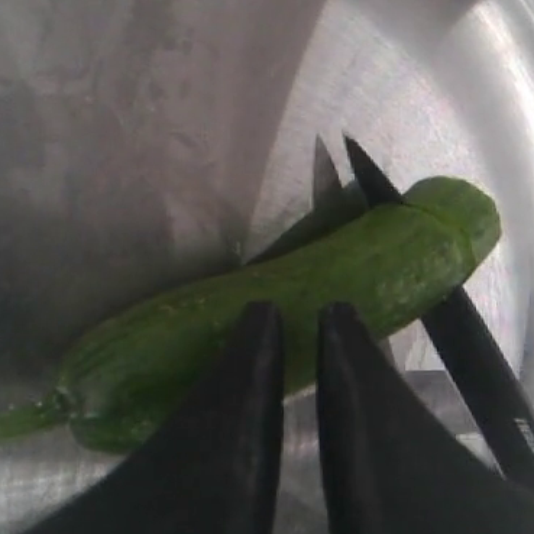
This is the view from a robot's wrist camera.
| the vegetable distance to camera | 5 inches |
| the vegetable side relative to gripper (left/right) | Right |
